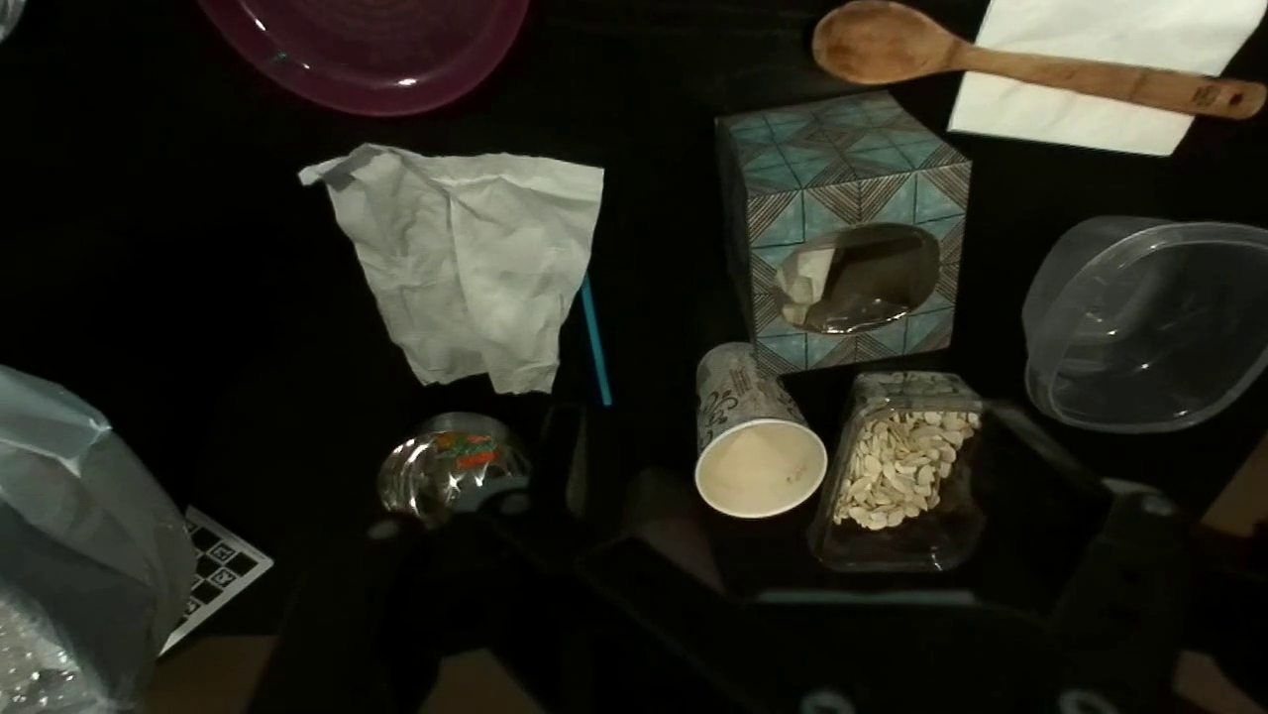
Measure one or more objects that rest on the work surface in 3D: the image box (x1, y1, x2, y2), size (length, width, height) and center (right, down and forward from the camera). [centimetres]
- blue patterned tissue box: [716, 92, 971, 373], [11.6, 11.5, 13.1], [11.1, -8.2, 43.3] cm

